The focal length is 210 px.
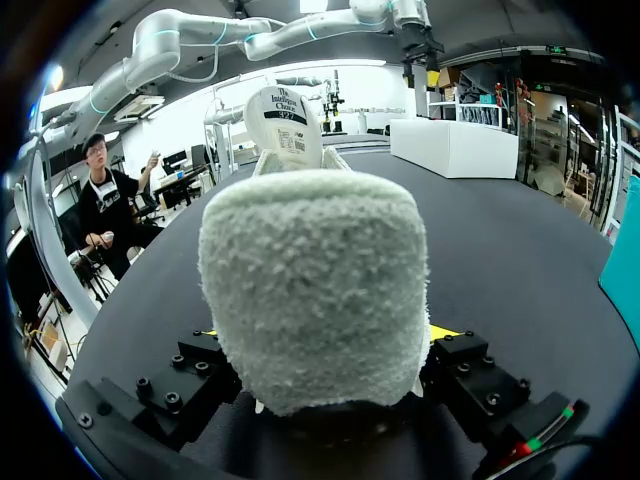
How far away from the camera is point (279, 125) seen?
15.5cm

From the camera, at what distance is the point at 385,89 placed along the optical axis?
353.0 cm

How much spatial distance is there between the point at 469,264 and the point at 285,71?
198.05 inches

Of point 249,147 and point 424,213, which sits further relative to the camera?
point 249,147

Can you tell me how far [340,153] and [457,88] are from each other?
12.121 feet

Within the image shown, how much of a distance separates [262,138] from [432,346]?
18.2 centimetres

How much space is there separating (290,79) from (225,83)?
35.41 inches

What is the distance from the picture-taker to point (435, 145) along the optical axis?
1.459 ft

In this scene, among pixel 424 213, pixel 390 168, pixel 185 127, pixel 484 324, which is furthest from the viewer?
pixel 185 127

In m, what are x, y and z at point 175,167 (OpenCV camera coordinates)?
(-3.859, -1.913, 3.773)

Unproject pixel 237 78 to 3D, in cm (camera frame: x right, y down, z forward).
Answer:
(-94.7, -164.3, 140.3)

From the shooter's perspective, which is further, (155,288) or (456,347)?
(155,288)

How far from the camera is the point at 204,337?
0.071 metres

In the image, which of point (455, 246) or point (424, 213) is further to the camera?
point (424, 213)

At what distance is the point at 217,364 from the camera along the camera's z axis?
0.060 m

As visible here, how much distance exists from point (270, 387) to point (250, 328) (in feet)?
0.071

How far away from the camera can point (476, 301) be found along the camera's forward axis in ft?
0.462

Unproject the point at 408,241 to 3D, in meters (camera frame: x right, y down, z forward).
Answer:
(0.018, -0.001, 0.050)

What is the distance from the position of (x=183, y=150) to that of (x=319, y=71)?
361.7cm

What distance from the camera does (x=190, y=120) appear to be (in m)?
3.394

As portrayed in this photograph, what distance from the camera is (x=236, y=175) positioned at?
2.502 feet

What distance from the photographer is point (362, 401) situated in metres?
0.052

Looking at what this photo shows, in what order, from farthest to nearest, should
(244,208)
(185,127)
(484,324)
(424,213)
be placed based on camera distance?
(185,127), (424,213), (484,324), (244,208)
